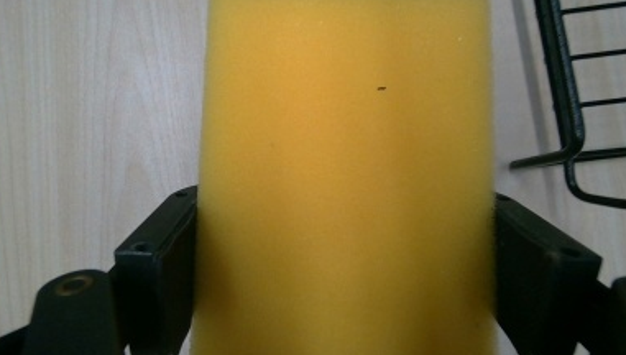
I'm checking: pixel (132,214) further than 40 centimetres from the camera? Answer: No.
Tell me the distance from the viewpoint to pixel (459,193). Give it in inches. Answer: The depth is 3.2 inches.
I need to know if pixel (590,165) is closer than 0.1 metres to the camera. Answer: No.
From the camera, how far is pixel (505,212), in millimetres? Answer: I'd say 83 millimetres.
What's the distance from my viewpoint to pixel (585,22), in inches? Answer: I'd say 6.7 inches.
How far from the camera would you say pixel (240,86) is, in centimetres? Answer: Somewhere near 8.0 centimetres.
